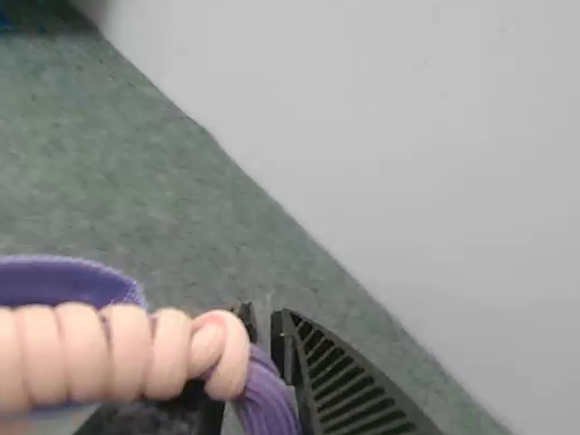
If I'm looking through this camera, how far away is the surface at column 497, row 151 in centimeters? 36.7 centimetres
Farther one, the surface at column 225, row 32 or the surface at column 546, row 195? the surface at column 225, row 32
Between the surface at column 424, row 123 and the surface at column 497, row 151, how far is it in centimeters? 6.1 centimetres
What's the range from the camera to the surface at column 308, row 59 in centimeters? 42.4 centimetres
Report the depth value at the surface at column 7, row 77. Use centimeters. 43.5 centimetres
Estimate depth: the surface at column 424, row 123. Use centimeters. 38.9 centimetres
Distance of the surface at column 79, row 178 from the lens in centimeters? 39.8 centimetres
